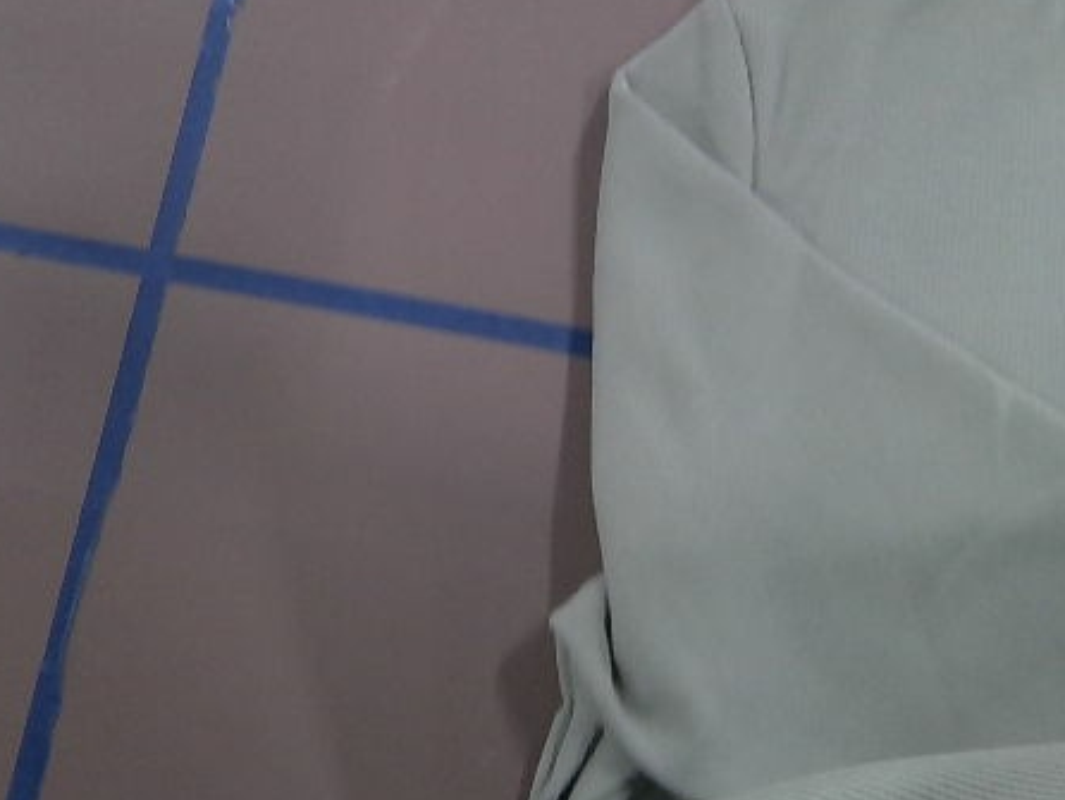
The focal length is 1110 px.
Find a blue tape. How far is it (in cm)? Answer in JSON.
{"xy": [211, 275], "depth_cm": 38.1}
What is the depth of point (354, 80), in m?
0.396
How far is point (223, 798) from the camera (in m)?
0.346
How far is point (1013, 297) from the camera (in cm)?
37.5
